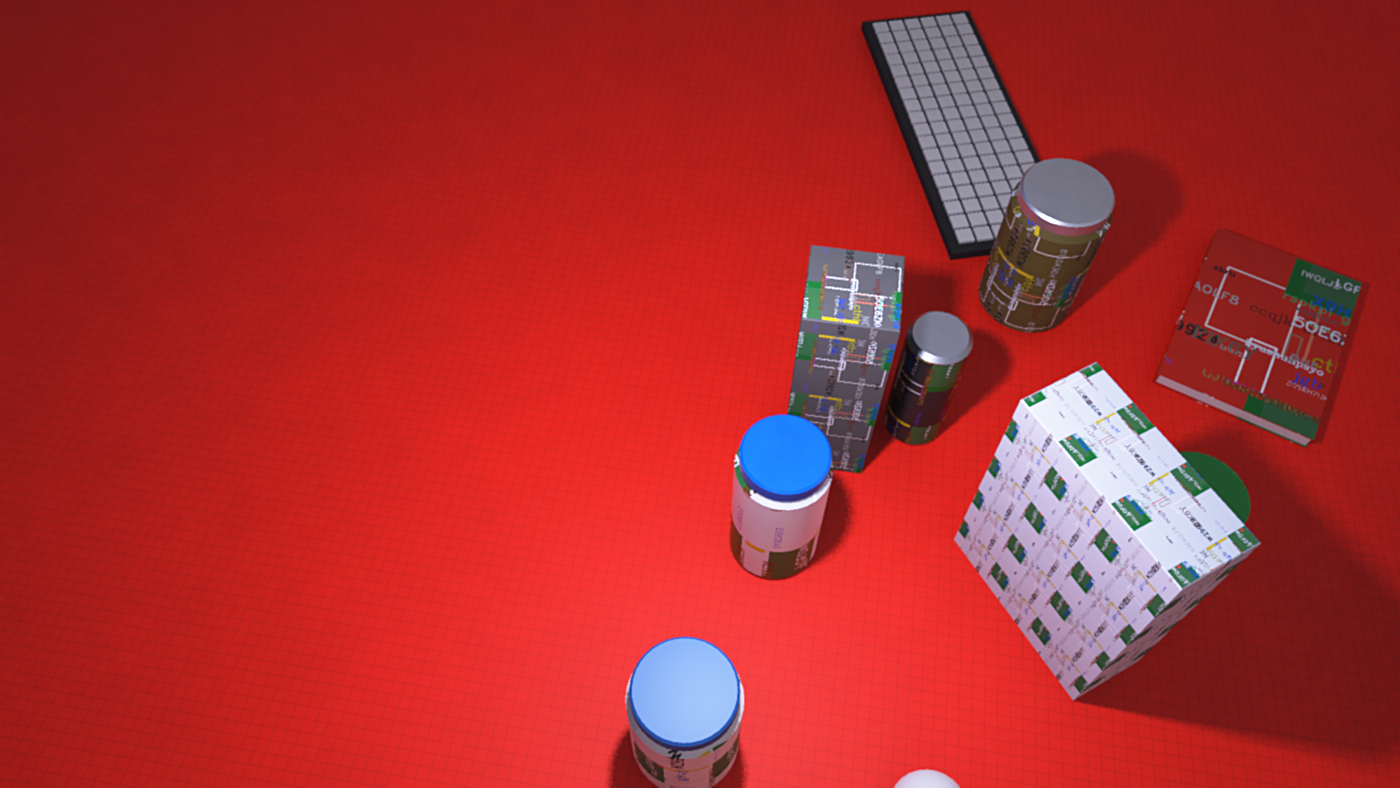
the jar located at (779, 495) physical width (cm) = 6.9
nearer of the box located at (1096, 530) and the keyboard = box
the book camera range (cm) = 100.9
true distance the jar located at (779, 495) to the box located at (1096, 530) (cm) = 21.4
